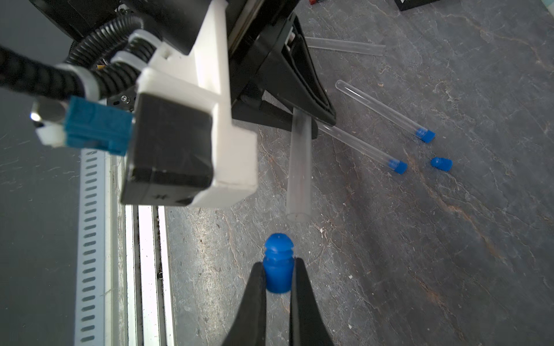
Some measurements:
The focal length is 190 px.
From the lens, the loose stopper at pixel (441, 164) is about two hundred seventy-eight millimetres away.
From the lens, the blue stopper at pixel (278, 263) is about ninety-two millimetres away.
From the lens, the unstoppered tube at pixel (345, 46) is about three hundred forty-six millimetres away.
To fit around the blue stopper at pixel (278, 263), the fingers should spread fifteen millimetres.
